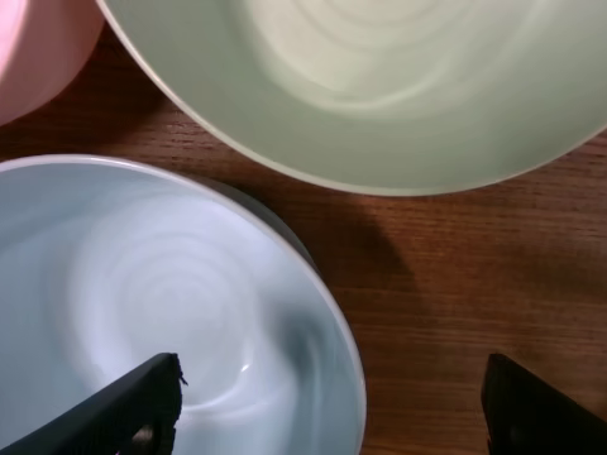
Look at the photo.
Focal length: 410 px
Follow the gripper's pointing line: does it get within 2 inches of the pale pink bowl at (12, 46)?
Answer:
no
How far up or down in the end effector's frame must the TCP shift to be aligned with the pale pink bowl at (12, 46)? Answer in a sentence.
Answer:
For the arm to point straight at the pale pink bowl at (12, 46), its up/down shift in the tool frame is 2.7 inches up.
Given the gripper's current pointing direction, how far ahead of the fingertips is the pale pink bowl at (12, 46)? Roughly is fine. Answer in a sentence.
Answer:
The axial distance from the jaws to the pale pink bowl at (12, 46) is 1 centimeter.
